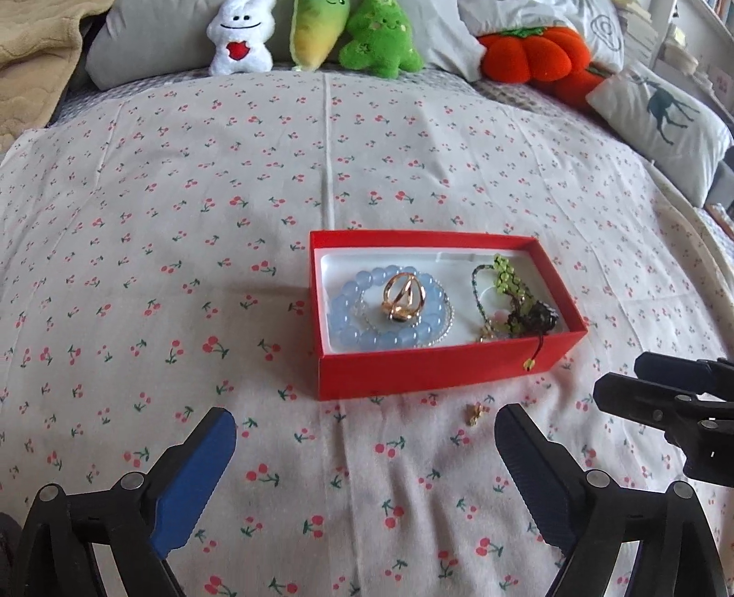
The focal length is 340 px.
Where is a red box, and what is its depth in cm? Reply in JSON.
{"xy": [411, 369], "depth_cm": 18.8}
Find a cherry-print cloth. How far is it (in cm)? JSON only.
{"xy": [159, 218], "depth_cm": 27.1}
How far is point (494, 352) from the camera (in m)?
0.189
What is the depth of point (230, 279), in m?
0.242
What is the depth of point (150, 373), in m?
0.188
